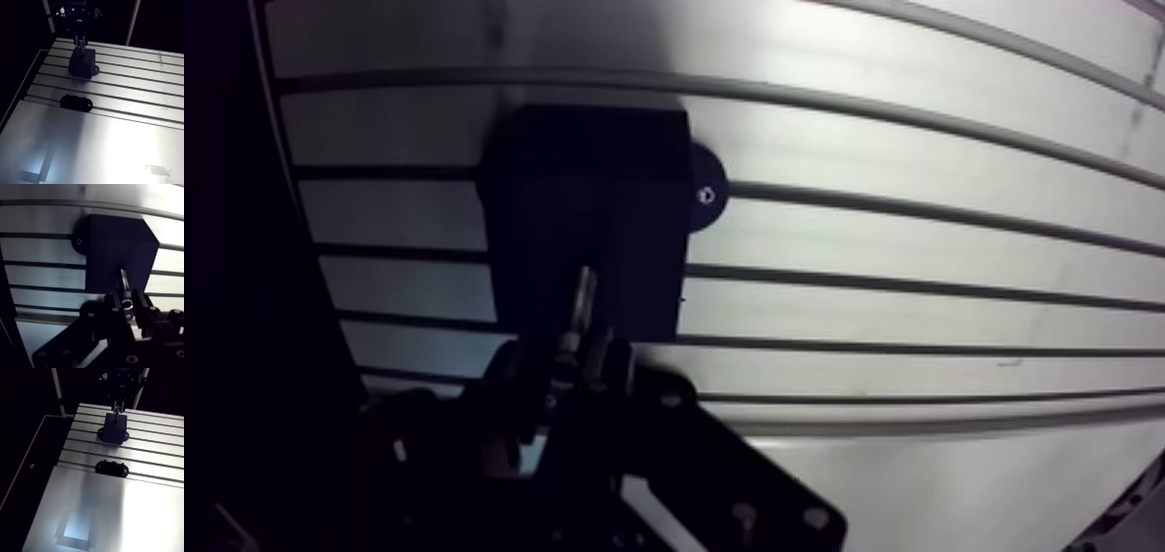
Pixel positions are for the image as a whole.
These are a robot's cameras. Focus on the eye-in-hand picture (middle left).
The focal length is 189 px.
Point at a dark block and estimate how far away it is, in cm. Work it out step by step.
Position in the image: (118, 254)
Edge pixels: (87, 254), (156, 253)
Size in pixels = √((156 − 87)² + (254 − 253)²) = 69 px
Physical size ≈ 7.5 cm
Depth = focal length × physical size / size in pixels = 189 × 7.5 / 69 = 20.5 cm
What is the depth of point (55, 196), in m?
0.220
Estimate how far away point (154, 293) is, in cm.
33.1
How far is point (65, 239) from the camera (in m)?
0.261
